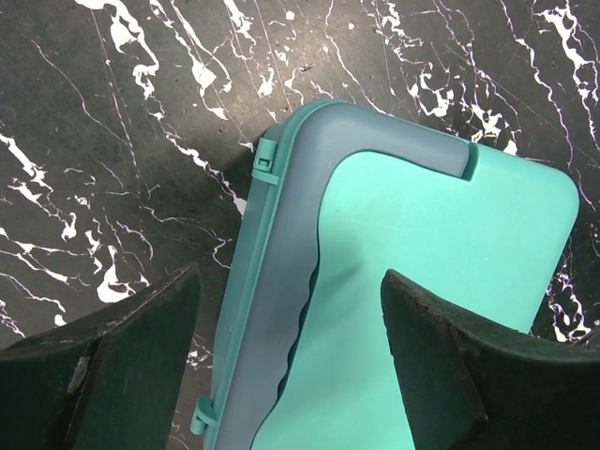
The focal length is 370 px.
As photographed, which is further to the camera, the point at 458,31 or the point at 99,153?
the point at 458,31

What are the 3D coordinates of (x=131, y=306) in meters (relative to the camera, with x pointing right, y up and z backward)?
(-0.044, -0.021, -0.100)

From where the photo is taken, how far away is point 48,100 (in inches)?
10.30

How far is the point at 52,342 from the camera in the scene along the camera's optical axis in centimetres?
7.3

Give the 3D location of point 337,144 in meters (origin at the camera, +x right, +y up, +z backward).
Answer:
(0.018, 0.034, -0.150)

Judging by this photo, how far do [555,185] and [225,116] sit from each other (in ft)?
0.725

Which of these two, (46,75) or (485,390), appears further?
(46,75)

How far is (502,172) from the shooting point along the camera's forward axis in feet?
0.552

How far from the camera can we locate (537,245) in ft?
0.596

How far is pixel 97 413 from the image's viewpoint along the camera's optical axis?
7.3 centimetres

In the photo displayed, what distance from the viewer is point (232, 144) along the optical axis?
0.959 feet

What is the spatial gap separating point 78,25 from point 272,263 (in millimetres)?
232

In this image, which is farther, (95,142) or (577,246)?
(577,246)

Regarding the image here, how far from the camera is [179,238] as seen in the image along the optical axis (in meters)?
0.302

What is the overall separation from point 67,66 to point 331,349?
0.861 ft

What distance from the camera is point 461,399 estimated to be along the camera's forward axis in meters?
0.077

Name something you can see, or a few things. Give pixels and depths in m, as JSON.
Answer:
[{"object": "lid", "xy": [431, 272], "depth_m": 0.173}]

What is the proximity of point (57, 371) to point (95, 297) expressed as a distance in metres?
0.272
